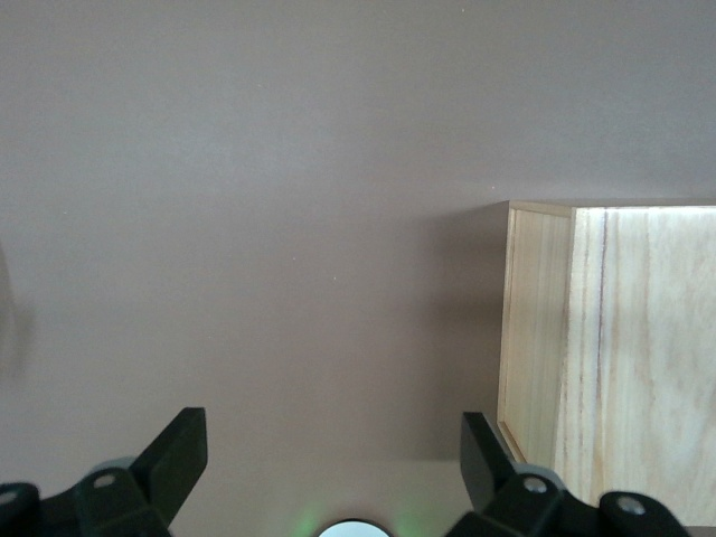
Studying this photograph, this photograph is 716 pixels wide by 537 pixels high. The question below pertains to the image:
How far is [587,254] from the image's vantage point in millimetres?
410

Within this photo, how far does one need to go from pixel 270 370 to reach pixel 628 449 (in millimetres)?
475

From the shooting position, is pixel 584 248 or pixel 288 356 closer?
pixel 584 248

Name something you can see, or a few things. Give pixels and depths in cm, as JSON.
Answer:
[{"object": "box", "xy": [604, 357], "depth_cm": 43.0}]

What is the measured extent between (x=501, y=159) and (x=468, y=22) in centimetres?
18.4

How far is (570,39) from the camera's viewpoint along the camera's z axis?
570 mm

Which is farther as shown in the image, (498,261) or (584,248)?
(498,261)

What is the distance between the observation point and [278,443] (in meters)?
0.692

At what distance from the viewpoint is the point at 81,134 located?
0.610 meters

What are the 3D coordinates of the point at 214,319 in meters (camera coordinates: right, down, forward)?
(-0.223, 0.070, 0.656)

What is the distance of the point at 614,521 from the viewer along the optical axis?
91 millimetres

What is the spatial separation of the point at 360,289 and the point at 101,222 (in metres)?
0.394

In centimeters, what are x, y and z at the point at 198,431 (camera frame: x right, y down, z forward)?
(-5.5, 5.3, 14.5)

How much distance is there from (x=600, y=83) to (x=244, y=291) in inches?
22.63

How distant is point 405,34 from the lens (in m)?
0.574

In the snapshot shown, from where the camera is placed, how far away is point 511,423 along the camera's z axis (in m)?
0.614

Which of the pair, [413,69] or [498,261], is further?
[498,261]

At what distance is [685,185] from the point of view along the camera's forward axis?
60.0 centimetres
